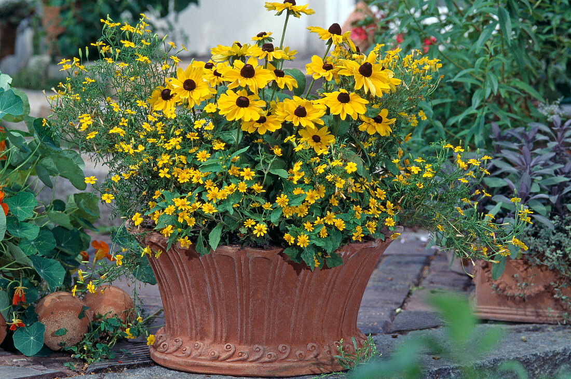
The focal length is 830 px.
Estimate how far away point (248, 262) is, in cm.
133.1
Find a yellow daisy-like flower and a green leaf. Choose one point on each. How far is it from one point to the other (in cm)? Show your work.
Yellow daisy-like flower: at (370, 75), depth ≈ 129.8 cm
Green leaf: at (505, 24), depth ≈ 174.8 cm
Gap in the image plane ≈ 37.1 cm
Depth gap = 174.8 - 129.8 = 45.0 cm
Straight-line distance = √(gap in the image plane² + depth gap²) = √(37.1² + 45.0²) = 58.3 cm
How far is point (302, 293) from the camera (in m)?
1.365
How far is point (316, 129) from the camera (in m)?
1.321
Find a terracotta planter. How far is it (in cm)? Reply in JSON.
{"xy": [256, 309], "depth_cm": 136.5}
